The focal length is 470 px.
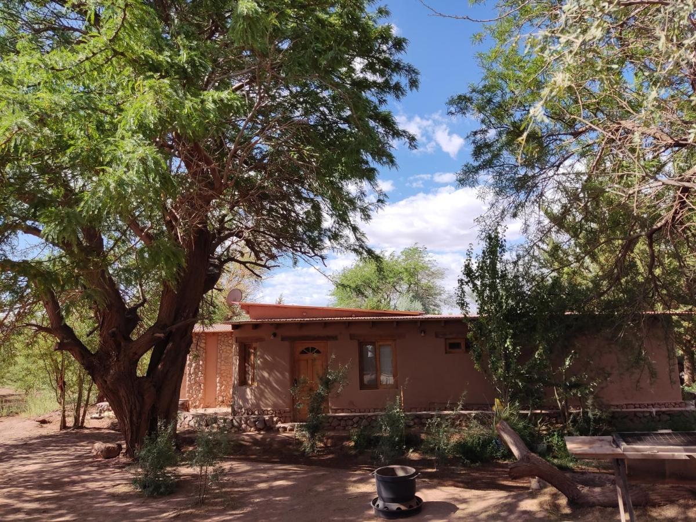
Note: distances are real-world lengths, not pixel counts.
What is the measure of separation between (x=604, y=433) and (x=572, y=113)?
26.9 feet

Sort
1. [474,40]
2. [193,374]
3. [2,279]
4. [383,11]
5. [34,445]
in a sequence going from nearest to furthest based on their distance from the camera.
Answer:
[2,279] → [474,40] → [383,11] → [34,445] → [193,374]

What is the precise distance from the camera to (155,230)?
781cm

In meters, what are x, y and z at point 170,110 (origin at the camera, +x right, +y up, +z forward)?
(-1.97, 1.68, 5.27)

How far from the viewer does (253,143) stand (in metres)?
7.22

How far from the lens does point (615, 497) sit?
237 inches

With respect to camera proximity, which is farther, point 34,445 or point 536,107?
point 34,445

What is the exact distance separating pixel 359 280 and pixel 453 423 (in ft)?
75.4

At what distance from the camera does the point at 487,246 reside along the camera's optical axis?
10.7 metres

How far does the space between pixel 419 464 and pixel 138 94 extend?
8.75 m

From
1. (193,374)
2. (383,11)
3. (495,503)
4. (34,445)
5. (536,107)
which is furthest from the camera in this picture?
(193,374)

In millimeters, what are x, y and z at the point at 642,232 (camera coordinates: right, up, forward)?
(3910, 373, 6273)

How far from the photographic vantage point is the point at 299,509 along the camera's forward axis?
22.9ft

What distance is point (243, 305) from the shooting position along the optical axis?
46.0ft

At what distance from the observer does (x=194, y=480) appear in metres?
8.05

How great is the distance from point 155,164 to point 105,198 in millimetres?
617

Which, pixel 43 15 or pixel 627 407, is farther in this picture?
pixel 627 407

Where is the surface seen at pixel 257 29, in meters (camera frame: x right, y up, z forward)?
(-1.07, 2.73, 5.57)

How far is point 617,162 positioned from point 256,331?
35.0ft

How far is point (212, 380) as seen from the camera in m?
16.8

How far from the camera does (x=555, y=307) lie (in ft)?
34.2

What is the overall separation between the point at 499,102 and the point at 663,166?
11.7 feet

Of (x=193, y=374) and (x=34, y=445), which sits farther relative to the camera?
(x=193, y=374)
